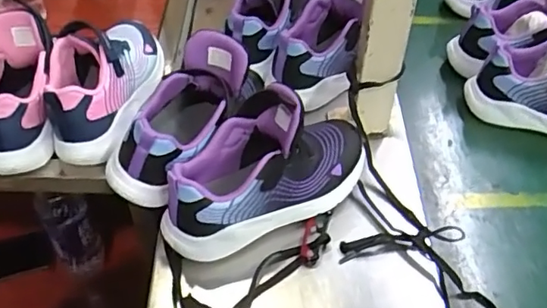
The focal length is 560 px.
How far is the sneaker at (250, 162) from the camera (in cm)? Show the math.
Edge pixels: (187, 259), (342, 119)
Actual size across the line of sight ≈ 19.8 cm
Size in pixels = √((342 − 187)² + (259 − 119)²) = 209 px
Distance = focal length × actual size / size in pixels = 560 × 19.8 / 209 = 53.1 cm
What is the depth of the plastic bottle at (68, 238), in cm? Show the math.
Edge pixels: (56, 195), (88, 272)
Actual size across the line of sight ≈ 12.0 cm
Size in pixels = √((88 − 56)² + (272 − 195)²) = 83 px
Distance = focal length × actual size / size in pixels = 560 × 12.0 / 83 = 81.0 cm
